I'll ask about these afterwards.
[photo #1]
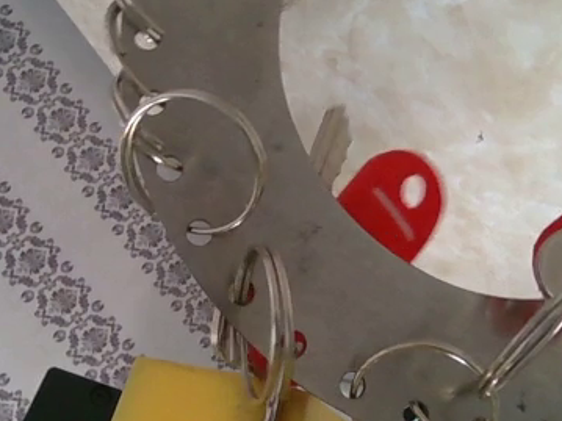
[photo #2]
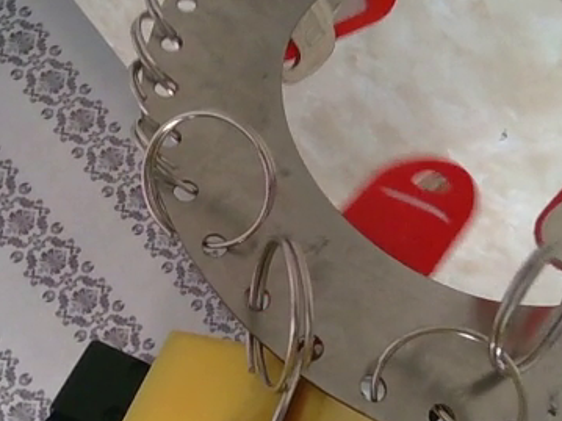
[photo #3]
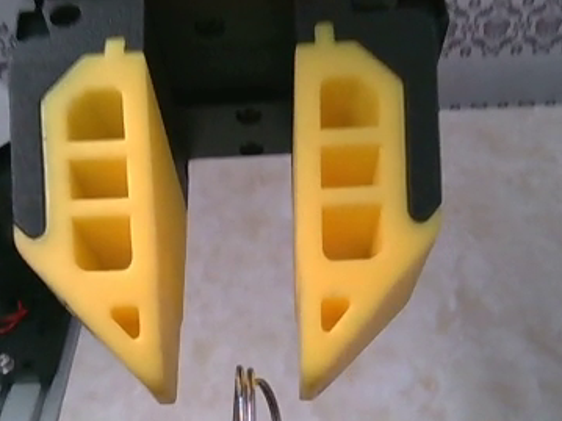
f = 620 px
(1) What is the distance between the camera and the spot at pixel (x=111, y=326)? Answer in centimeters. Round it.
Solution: 11 cm.
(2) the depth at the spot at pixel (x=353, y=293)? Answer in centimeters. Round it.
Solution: 11 cm.
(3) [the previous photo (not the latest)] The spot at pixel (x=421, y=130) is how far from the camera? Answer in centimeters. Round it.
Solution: 39 cm.
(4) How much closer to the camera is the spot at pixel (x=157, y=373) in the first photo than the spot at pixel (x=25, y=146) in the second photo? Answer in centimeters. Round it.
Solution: 62 cm.
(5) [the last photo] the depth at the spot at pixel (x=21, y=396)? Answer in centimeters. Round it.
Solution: 43 cm.
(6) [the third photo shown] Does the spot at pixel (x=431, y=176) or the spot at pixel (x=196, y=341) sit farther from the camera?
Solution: The spot at pixel (x=196, y=341).
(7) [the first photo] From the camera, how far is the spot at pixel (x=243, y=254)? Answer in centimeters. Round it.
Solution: 11 cm.
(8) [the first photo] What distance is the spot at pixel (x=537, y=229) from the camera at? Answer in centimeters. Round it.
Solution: 35 cm.
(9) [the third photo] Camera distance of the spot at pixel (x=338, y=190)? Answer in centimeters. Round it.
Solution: 11 cm.
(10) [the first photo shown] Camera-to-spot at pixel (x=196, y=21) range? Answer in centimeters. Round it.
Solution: 11 cm.
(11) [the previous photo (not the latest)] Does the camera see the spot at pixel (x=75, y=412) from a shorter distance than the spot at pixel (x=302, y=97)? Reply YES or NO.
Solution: YES.
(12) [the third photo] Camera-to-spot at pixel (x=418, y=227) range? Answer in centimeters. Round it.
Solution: 11 cm.
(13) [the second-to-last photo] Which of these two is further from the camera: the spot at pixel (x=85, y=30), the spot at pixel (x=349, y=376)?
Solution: The spot at pixel (x=85, y=30).
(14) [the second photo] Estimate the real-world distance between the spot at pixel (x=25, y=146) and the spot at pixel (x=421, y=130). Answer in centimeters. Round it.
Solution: 53 cm.
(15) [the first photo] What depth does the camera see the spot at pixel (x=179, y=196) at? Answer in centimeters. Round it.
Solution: 11 cm.
